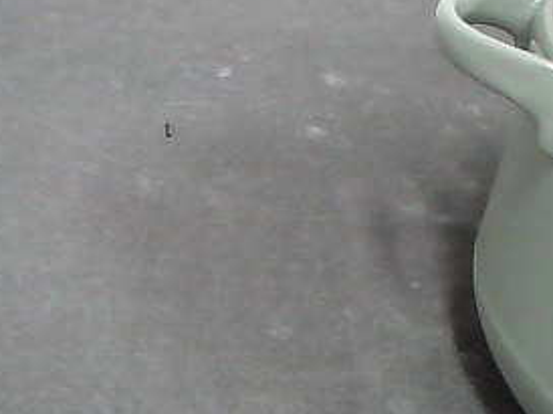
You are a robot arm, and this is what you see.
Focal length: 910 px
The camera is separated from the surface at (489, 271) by 30.2 centimetres.
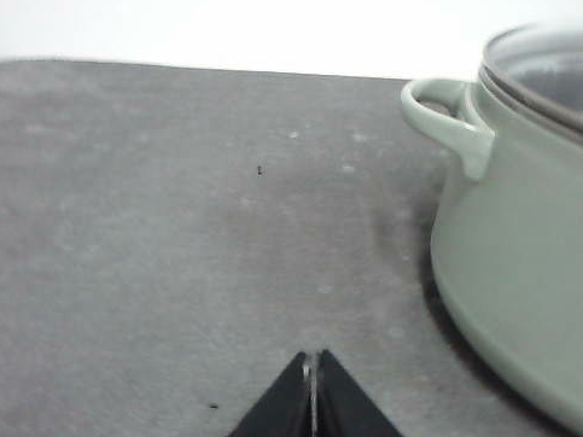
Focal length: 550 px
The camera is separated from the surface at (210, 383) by 27.1 centimetres.
